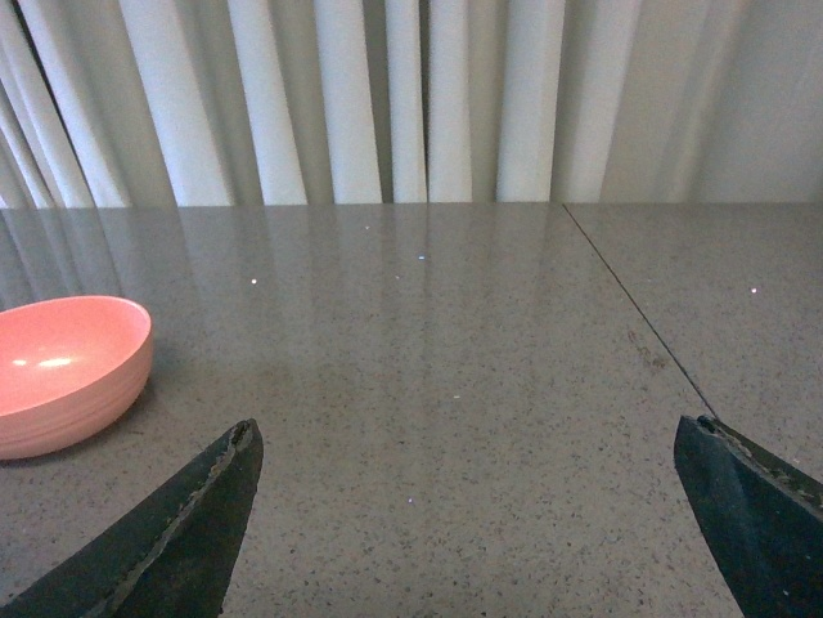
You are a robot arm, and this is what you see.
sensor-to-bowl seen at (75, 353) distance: 15 inches.
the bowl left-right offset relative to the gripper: Left by 10 inches.
